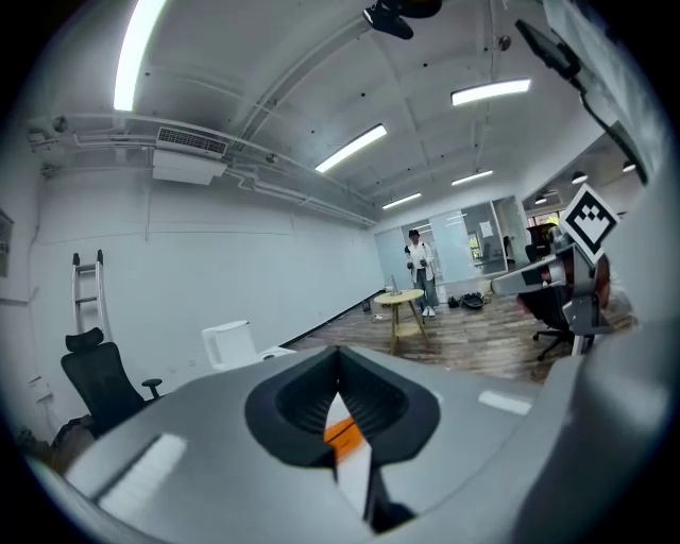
[request] How far is the surface at (216, 273) from me, looking through this camera?
[reply] 1.85 meters
[request] Need the farther of the surface at (378, 248) and the surface at (313, 284) from the camera.
[reply] the surface at (378, 248)
[request] What's the distance from my viewpoint to the surface at (419, 150)?
[reply] 2.91 meters
